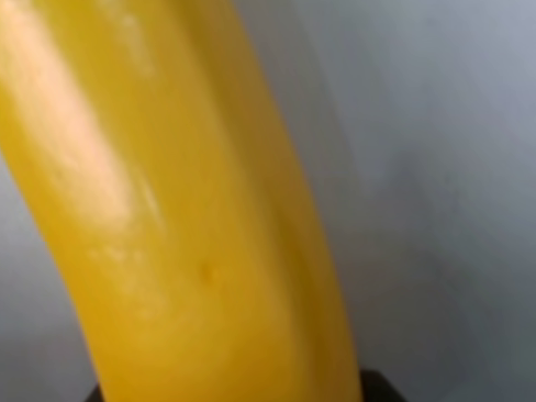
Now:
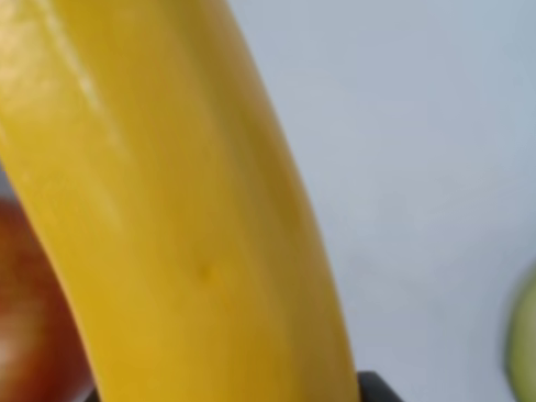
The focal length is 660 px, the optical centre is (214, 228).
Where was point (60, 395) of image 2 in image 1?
out of view
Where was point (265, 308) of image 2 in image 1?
moved
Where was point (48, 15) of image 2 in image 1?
moved
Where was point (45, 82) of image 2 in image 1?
moved
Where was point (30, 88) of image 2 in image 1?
moved
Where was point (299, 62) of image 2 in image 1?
out of view
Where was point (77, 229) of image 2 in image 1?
moved
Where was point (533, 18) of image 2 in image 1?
out of view
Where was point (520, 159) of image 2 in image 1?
out of view
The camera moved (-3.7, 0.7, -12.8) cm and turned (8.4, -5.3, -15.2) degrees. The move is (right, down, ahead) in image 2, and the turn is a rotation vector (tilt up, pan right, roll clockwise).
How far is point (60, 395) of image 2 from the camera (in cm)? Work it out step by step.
Match in image 1: out of view, so can't triangulate
Depth ≈ 19.4 cm
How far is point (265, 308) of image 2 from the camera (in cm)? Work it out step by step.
Match in image 1: it moved, so can't triangulate
Depth ≈ 7.7 cm
